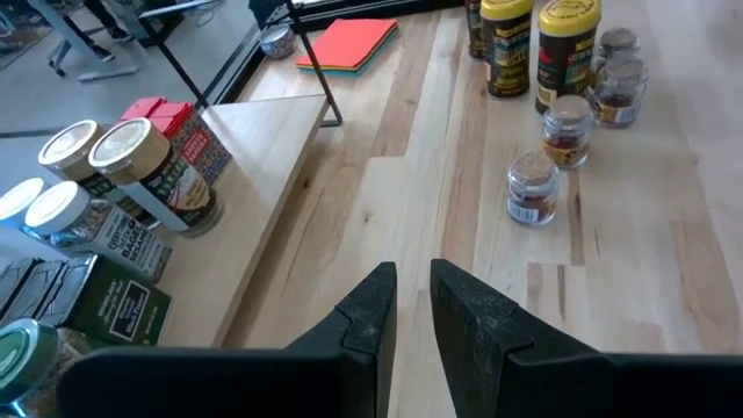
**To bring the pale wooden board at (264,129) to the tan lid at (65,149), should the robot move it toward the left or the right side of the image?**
Left.

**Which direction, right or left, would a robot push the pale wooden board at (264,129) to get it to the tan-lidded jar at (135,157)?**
Left.

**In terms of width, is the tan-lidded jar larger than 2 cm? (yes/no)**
Yes.

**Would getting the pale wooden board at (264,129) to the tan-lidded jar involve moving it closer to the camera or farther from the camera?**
Closer.

